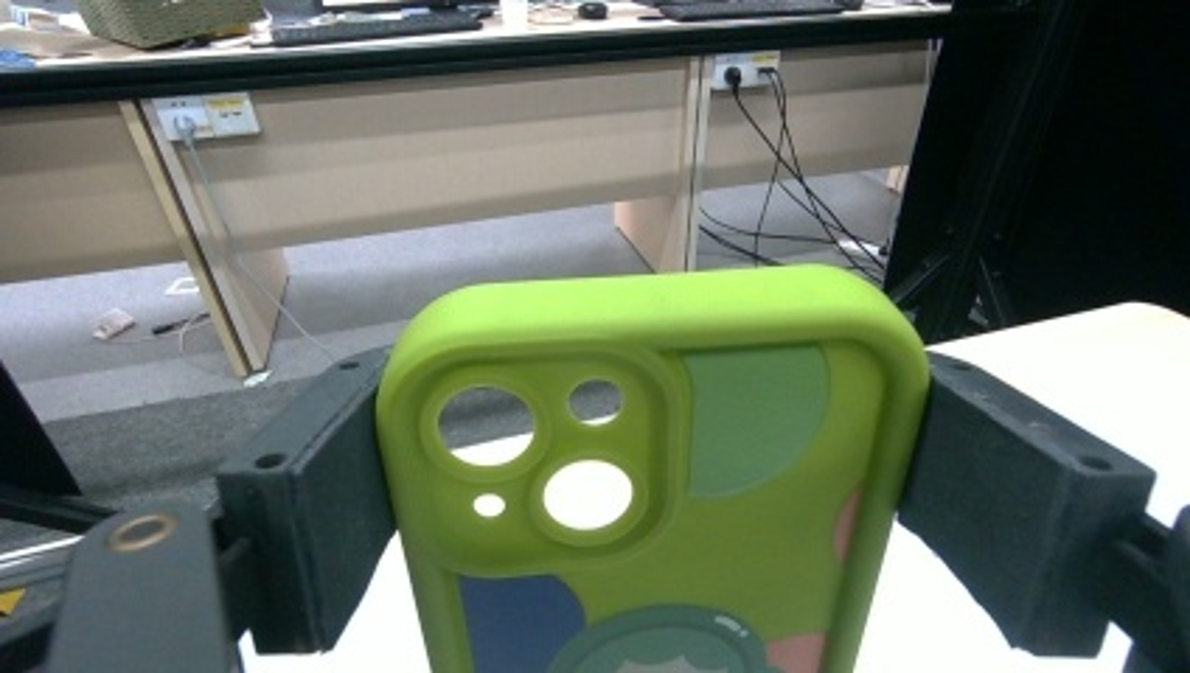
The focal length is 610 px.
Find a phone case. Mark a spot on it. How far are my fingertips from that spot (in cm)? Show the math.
Where the fingertips would meet: at (645, 378), depth ≈ 11.4 cm
Phone case: at (649, 536), depth ≈ 8.4 cm
Forward = object depth - fingertip depth = 8.4 - 11.4 = -3.0 cm
Right of the fingertips ≈ -0.2 cm
Down from the fingertips ≈ 2.0 cm
Straight-line distance = √(forward² + right² + down²) = √((-3.0)² + (-0.2)² + 2.0²) = 3.6 cm
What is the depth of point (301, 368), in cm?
165.0
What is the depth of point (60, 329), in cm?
184.9
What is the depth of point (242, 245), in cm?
145.5
